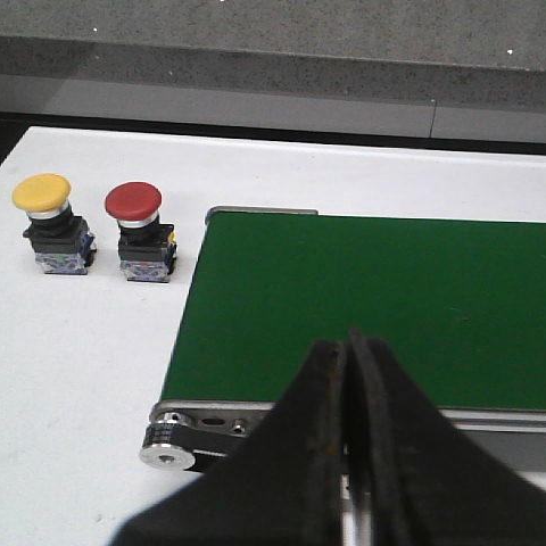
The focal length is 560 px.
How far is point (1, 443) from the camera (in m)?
0.345
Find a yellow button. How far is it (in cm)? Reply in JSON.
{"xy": [41, 192], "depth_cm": 39.8}
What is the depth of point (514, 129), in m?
0.569
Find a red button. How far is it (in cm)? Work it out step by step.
Position in the image: (132, 201)
Edge pixels: (106, 201), (160, 201)
Size in the image = 160 - 106 = 54 px
True size ≈ 3.7 cm
Distance from the camera = focal length * true size / size in the image = 560 * 3.7 / 54 = 38.4 cm
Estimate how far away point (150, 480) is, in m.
0.334
